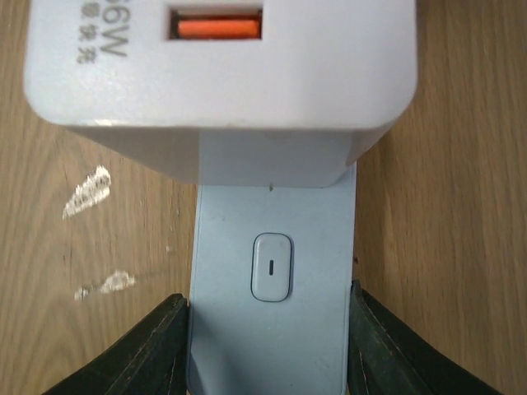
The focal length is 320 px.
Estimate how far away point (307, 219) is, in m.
0.09
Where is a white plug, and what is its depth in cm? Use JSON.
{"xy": [277, 100], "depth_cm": 4.3}
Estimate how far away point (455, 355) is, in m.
0.11
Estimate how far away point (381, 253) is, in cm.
11.3
